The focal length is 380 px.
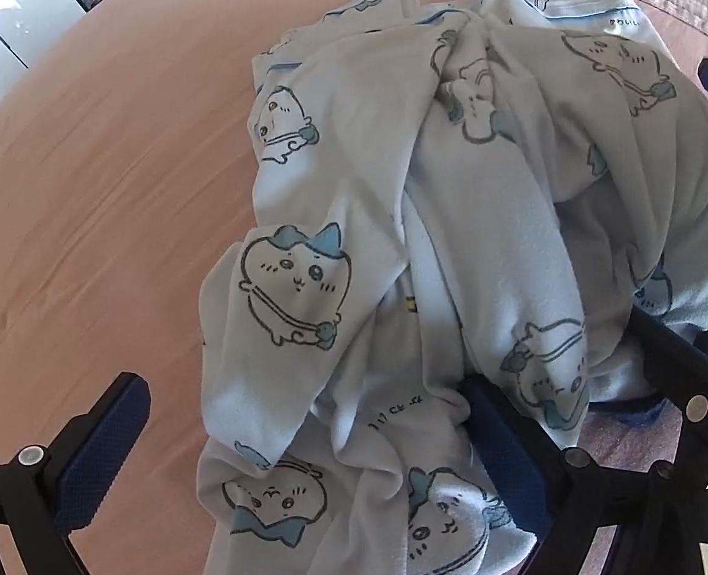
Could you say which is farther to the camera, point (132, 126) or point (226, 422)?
point (132, 126)

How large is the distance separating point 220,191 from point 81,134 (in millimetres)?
221

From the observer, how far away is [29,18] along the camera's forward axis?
86.8 cm

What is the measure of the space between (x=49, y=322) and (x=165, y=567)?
15.2cm

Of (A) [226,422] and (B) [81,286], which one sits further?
(B) [81,286]

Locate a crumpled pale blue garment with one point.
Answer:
(461, 228)

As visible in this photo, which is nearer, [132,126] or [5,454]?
[5,454]

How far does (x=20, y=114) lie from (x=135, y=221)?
55.4 cm

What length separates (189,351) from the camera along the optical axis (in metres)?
0.134

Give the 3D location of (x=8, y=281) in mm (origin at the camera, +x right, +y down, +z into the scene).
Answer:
(-260, 0, 198)

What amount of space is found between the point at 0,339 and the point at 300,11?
336 mm

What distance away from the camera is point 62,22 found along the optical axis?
101.5 cm

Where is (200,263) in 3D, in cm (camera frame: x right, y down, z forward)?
(-6.5, -1.0, 15.0)

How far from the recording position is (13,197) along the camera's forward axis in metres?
0.257

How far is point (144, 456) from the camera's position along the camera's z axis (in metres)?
0.119

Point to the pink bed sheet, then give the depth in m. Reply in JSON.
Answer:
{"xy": [92, 190], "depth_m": 0.205}

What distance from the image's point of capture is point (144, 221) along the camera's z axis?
0.173m

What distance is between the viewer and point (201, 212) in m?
0.163

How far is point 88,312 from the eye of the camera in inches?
6.23
